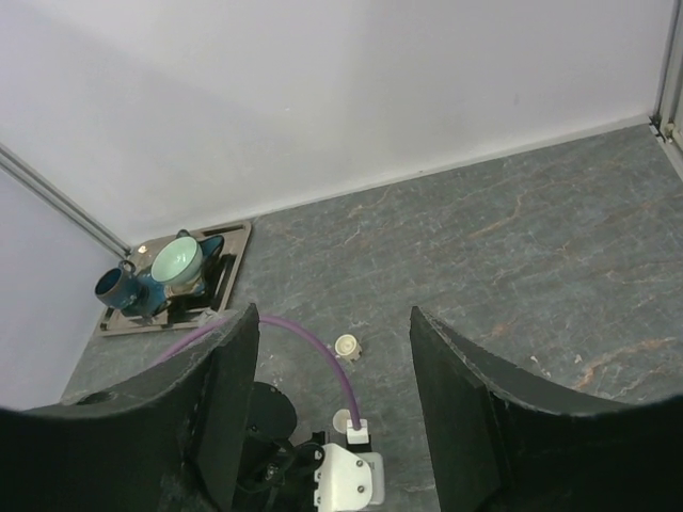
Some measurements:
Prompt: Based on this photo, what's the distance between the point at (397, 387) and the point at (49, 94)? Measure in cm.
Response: Roughly 79.2 centimeters

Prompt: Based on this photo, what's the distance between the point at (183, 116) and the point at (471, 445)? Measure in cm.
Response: Roughly 81.0 centimeters

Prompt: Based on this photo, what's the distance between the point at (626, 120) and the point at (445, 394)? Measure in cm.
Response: Roughly 77.6 centimeters

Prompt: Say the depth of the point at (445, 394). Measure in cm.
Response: Roughly 9.9 centimeters

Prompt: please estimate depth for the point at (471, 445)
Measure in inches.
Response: Roughly 3.2 inches

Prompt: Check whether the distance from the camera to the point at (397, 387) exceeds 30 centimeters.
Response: Yep

